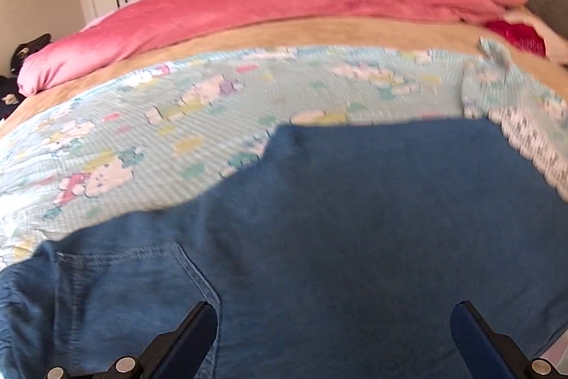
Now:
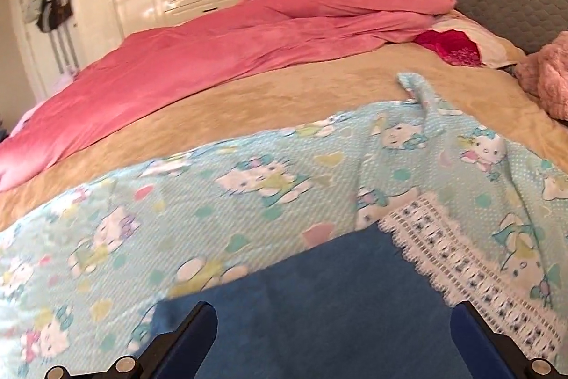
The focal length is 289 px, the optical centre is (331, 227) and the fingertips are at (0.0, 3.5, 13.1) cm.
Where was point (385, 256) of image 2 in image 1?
[495, 137]
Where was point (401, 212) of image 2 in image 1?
[504, 112]
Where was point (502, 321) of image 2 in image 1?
out of view
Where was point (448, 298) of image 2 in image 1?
[547, 177]
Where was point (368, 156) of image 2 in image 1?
[467, 79]
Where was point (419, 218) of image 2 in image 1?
[517, 121]
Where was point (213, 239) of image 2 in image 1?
[330, 101]
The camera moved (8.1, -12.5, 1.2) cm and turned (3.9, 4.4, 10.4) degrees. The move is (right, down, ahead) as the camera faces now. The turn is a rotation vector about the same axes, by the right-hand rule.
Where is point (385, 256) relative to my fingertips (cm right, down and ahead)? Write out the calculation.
In image 1: (495, 137)
Lens distortion: too large to triangulate
Estimated depth: about 25.4 cm
Right of the camera = (x - centre x) * depth / focal length = (385 - 331) * 25.4 / 289 = 4.7 cm
Down from the camera = (y - centre y) * depth / focal length = (256 - 227) * 25.4 / 289 = 2.5 cm
From the fingertips = (right, down, depth) - fingertips = (4.7, 2.5, 25.4) - (0.0, 3.5, 13.1) = (4.7, -1.0, 12.3) cm
Between the fingers? no
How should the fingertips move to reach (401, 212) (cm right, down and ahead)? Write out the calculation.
In image 1: (504, 112)
Lens distortion: too large to triangulate
Estimated depth: about 28.0 cm
Right of the camera = (x - centre x) * depth / focal length = (401 - 331) * 28.0 / 289 = 6.8 cm
Down from the camera = (y - centre y) * depth / focal length = (212 - 227) * 28.0 / 289 = -1.5 cm
From the fingertips = (right, down, depth) - fingertips = (6.8, -1.5, 28.0) - (0.0, 3.5, 13.1) = (6.8, -5.0, 14.9) cm
Between the fingers? no
